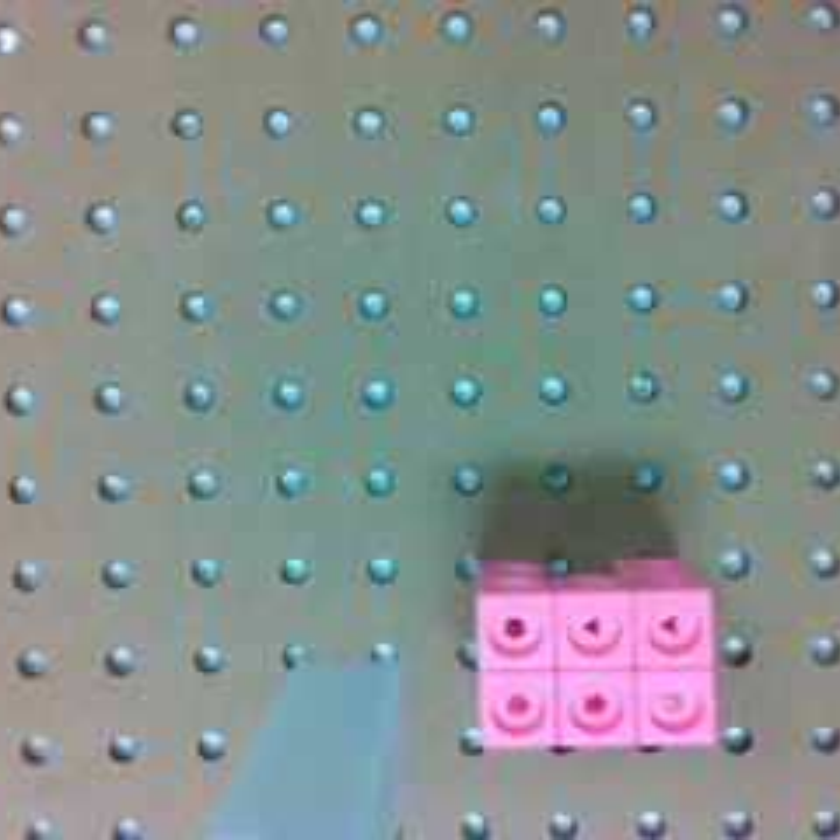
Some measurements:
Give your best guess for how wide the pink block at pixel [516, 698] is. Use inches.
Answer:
0.7 in
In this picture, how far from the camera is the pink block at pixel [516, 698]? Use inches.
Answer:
10.7 in
